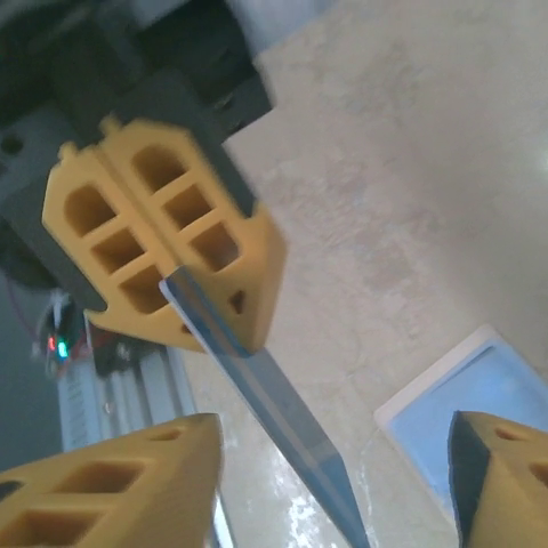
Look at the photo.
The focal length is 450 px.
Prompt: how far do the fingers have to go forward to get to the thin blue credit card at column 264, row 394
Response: approx. 1.7 cm

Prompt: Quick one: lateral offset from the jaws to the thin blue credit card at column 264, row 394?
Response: left: 1.9 cm

